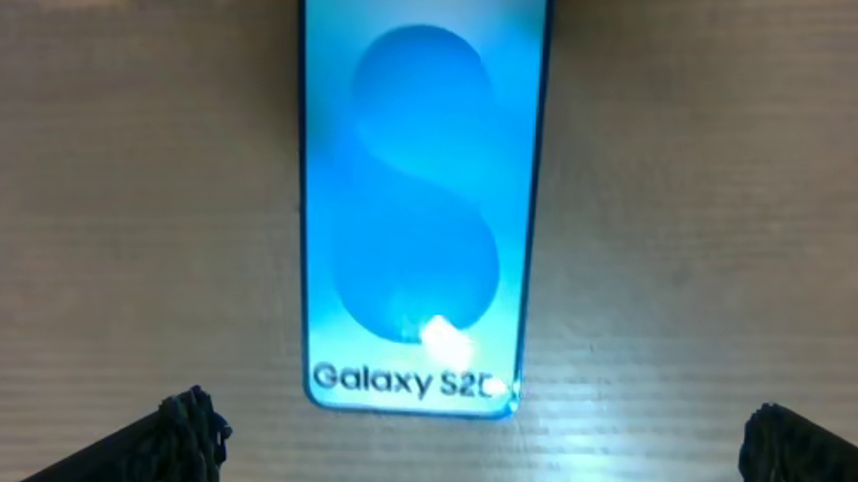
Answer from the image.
* **the phone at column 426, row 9 alignment move from the gripper's centerline (cm; positive means right and up):** -2, 6
* **the phone approach-axis distance ahead of gripper (cm):** 10
